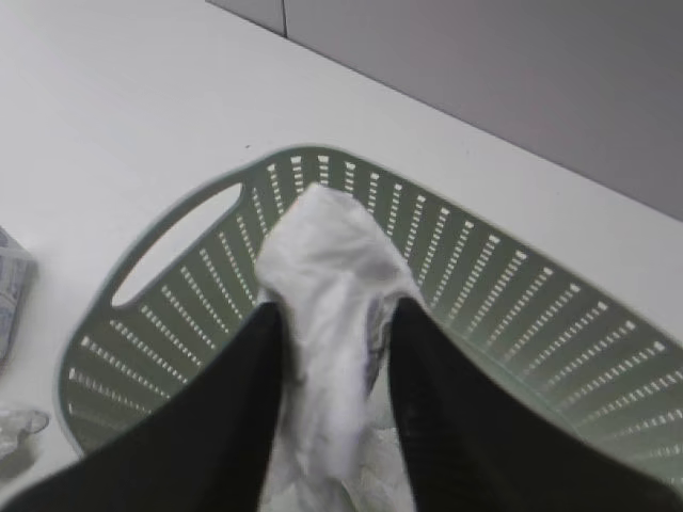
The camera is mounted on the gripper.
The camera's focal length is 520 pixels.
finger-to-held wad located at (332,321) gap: 0.7 centimetres
